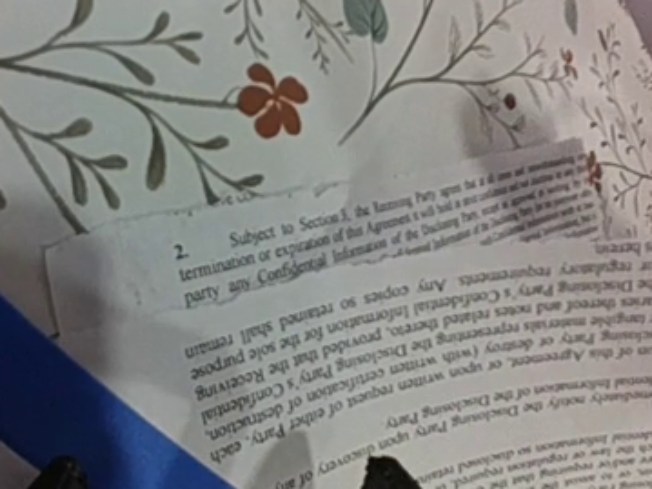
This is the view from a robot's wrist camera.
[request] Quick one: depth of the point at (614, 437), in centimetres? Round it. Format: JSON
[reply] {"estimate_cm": 13}
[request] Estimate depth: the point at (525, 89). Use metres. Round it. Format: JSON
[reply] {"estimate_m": 0.21}
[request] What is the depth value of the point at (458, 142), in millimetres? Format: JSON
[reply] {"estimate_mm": 179}
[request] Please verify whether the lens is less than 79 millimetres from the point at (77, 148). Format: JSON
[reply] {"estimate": false}
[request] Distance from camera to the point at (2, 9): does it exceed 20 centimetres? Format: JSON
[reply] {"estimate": false}
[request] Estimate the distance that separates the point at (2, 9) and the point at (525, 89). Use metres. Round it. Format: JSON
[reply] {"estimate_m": 0.18}
